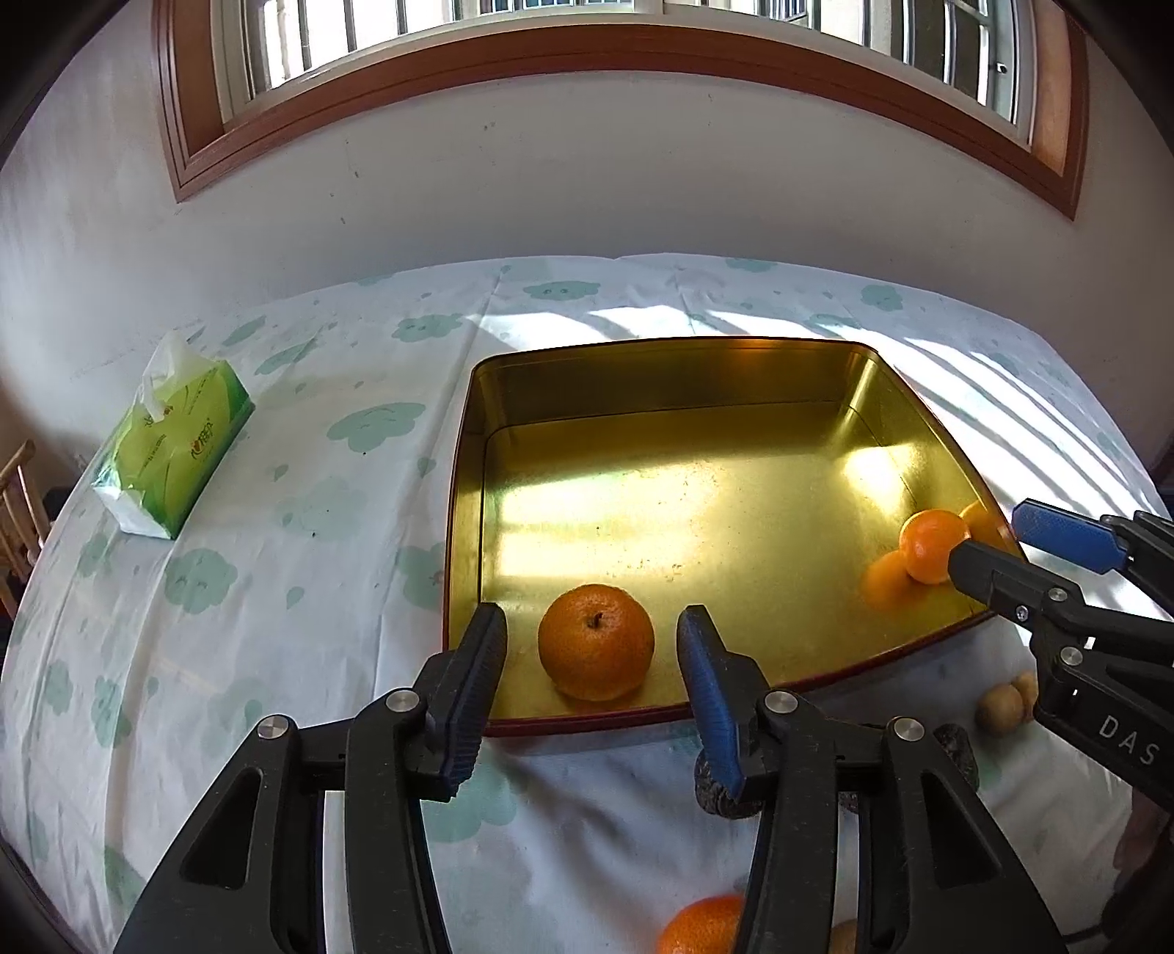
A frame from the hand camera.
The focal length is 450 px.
Where along the depth axis is the mandarin located at (596,643), counting from the camera?
~13.8 cm

width of the mandarin located at (596,643)?
~3.9 cm

